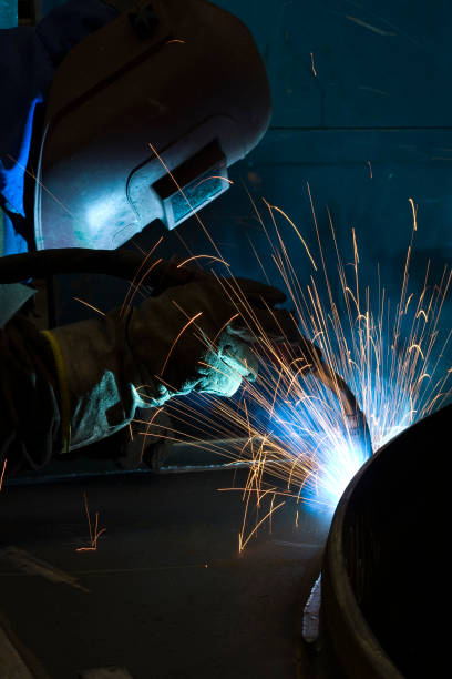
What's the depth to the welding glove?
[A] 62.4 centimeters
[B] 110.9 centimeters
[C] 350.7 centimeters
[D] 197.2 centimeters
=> B
